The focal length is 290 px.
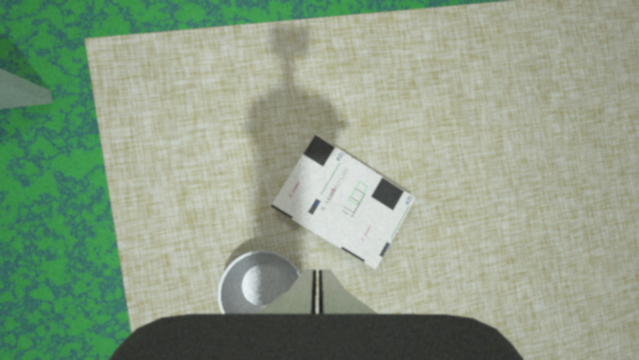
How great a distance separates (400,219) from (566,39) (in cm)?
43.2

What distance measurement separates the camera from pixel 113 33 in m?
1.125

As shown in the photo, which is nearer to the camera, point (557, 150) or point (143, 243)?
point (143, 243)

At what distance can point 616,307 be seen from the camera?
0.477 meters

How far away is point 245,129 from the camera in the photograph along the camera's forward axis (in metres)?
0.407

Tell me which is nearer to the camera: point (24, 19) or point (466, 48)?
point (466, 48)

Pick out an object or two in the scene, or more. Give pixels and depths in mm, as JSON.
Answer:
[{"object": "bowl", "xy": [255, 282], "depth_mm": 396}, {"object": "book", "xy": [343, 201], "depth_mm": 398}]

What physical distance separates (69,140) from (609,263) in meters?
1.589

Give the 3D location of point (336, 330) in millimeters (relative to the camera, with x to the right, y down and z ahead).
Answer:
(4, 32, 61)

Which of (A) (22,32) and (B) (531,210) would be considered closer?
(B) (531,210)

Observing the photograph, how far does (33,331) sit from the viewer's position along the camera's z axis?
41.09 inches

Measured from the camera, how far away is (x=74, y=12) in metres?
1.109

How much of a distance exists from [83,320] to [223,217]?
111.0 centimetres

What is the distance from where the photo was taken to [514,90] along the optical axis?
469 millimetres

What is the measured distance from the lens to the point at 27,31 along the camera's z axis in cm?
108.4

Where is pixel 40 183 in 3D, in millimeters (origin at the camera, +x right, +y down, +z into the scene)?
(-1043, 13, 1068)

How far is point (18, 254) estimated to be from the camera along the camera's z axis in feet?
3.438

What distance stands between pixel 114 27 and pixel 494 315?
4.972ft
